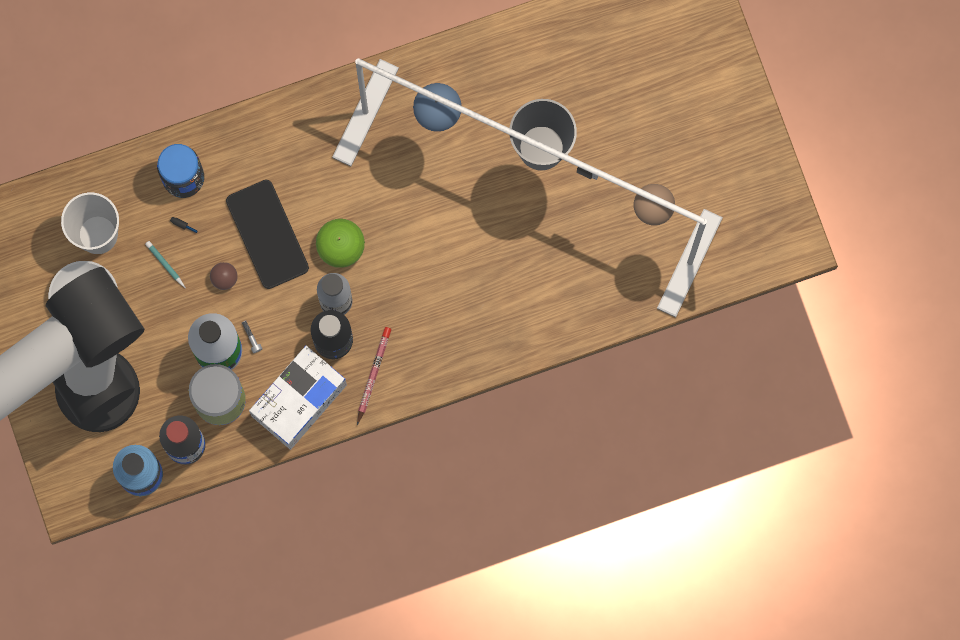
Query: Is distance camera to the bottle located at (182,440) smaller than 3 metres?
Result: No
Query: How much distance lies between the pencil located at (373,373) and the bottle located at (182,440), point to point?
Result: About 0.32 metres
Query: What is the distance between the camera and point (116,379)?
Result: About 5.36 metres
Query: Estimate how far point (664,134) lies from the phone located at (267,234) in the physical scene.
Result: About 0.59 metres
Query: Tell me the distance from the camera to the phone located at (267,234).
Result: About 5.57 metres
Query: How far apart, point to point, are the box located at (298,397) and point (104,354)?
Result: About 0.51 metres
